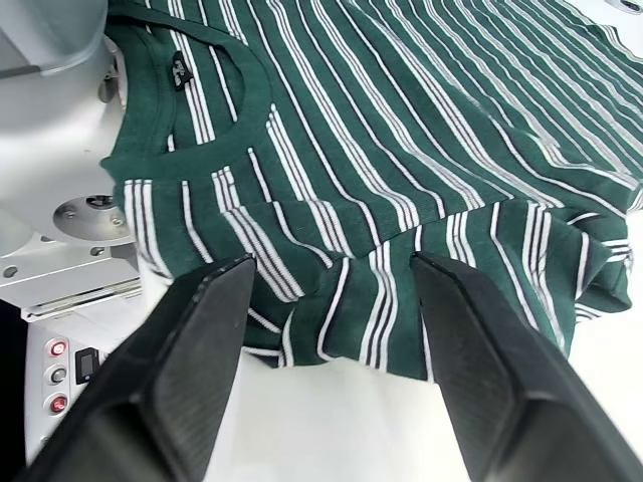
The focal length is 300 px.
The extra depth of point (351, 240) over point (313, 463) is 2.9 centimeters.
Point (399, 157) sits 18.5 centimeters from the camera.
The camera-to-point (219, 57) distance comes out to 20.4 centimeters.
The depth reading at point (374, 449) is 11.7 centimeters.
